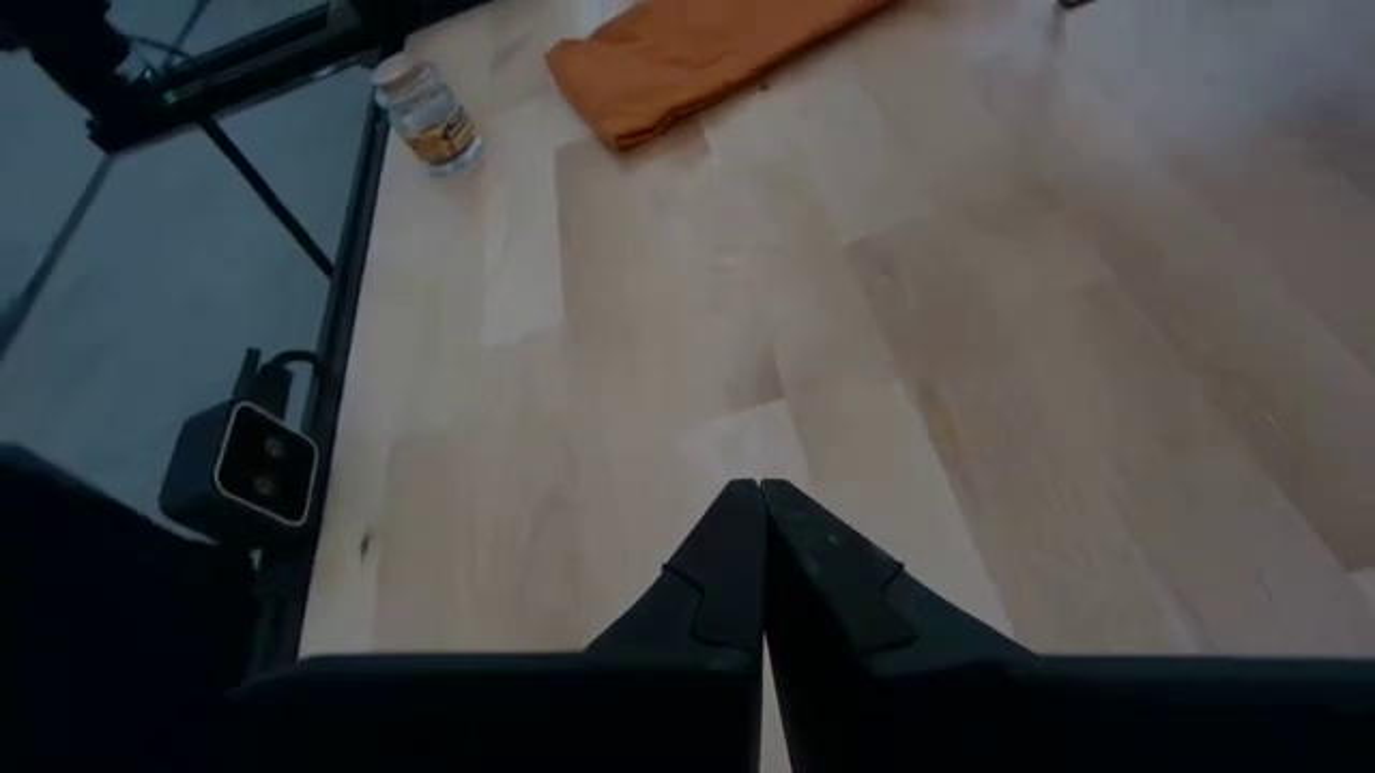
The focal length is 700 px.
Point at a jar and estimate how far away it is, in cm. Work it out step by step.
Location: (426, 117)
Edges: (398, 131), (452, 93)
Size in the image = √((452 - 398)² + (131 - 93)²) = 66 px
Actual size ≈ 3.9 cm
Distance from the camera = focal length × actual size / size in the image = 700 × 3.9 / 66 = 41.4 cm
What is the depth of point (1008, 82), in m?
0.332
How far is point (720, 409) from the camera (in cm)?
27.4
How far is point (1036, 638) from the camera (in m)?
0.200
